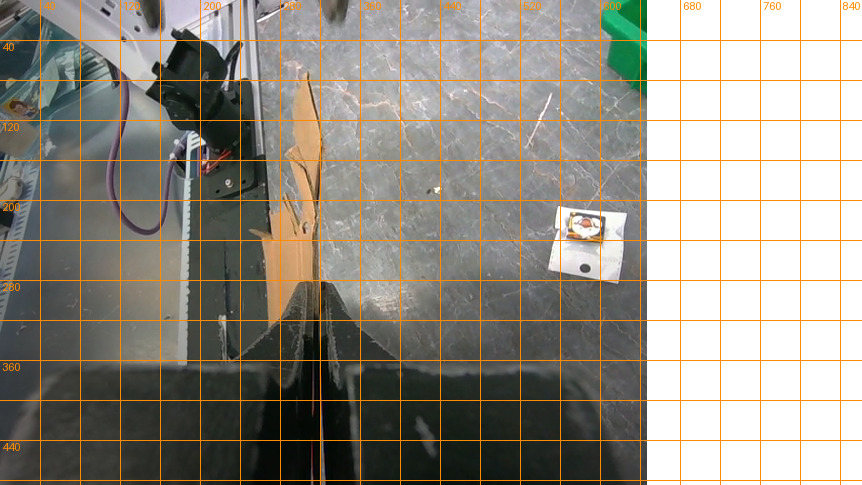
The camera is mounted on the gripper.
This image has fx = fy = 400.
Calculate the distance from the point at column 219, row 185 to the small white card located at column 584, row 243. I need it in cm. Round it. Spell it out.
forty-one centimetres
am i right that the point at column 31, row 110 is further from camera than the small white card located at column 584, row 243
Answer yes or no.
yes
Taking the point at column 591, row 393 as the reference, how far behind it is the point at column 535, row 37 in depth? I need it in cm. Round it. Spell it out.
fourteen centimetres
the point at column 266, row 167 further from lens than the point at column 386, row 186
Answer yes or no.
yes
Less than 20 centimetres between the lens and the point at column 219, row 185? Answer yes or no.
no
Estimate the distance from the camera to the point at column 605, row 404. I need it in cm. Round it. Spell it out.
thirty centimetres
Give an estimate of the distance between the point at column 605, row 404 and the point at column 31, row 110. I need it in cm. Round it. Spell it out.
one hundred centimetres
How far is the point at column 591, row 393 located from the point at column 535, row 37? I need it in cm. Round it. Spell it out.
thirty-seven centimetres
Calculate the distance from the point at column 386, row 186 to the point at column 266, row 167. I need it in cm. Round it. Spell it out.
seventeen centimetres
